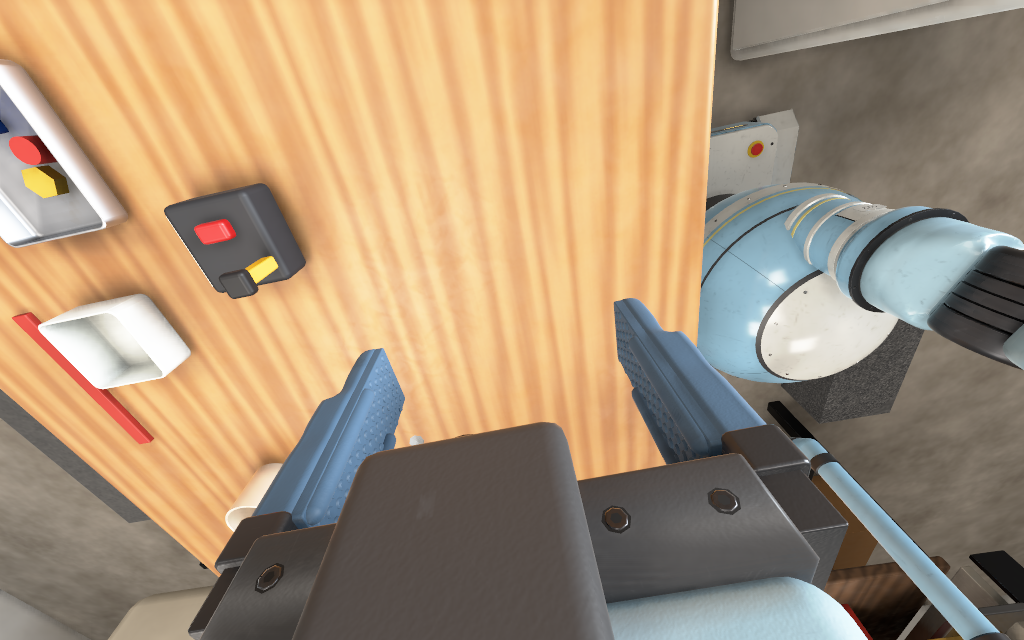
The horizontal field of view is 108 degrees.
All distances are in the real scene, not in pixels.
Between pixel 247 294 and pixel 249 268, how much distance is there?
0.036m

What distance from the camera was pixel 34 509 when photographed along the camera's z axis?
2151 mm

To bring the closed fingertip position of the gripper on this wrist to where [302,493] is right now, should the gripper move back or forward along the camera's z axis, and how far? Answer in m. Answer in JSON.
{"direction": "back", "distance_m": 0.064}

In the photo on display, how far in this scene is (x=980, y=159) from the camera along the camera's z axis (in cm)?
136.4

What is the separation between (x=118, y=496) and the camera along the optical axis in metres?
2.085

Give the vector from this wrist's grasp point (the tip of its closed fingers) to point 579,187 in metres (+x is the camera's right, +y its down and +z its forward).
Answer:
(0.088, -0.180, 0.309)

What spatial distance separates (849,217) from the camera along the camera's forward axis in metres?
0.693

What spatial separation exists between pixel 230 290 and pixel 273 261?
66mm

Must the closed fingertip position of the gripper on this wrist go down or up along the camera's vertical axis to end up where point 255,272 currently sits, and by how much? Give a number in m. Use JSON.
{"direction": "up", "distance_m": 0.065}

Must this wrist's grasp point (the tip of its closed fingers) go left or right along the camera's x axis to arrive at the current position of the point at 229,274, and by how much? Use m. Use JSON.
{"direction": "left", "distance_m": 0.284}

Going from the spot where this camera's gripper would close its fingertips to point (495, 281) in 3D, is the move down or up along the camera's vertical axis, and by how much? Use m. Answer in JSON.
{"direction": "up", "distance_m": 0.068}

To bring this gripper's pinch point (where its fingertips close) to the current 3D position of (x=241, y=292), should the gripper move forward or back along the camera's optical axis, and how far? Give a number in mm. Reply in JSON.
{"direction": "forward", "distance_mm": 229}

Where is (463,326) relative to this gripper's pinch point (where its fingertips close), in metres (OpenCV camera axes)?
(-0.070, -0.004, 0.404)

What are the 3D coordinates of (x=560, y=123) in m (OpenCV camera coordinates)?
(0.056, -0.228, 0.430)

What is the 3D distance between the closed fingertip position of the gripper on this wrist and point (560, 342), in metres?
0.433

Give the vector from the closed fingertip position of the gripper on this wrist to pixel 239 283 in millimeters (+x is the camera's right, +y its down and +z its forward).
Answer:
(-276, -51, 224)

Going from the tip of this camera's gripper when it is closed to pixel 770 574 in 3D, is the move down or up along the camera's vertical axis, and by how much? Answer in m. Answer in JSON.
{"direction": "down", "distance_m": 0.022}

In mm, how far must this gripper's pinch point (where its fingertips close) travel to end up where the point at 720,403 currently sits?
86

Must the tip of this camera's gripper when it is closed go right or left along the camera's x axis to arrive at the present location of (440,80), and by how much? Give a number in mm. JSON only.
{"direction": "left", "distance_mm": 74}
